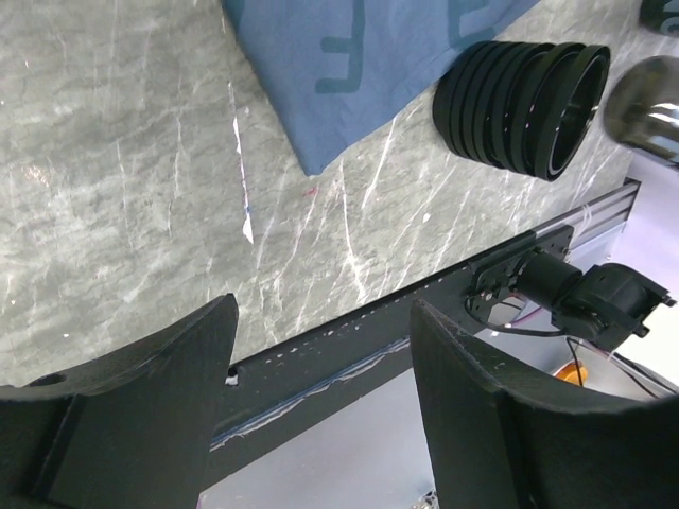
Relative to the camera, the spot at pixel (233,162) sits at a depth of 10 inches.
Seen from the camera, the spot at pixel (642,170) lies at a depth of 26 inches.
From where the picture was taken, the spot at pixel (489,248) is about 19 inches away.
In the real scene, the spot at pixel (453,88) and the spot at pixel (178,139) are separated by 8 inches, point to point.
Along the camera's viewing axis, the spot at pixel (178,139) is 9 inches out.
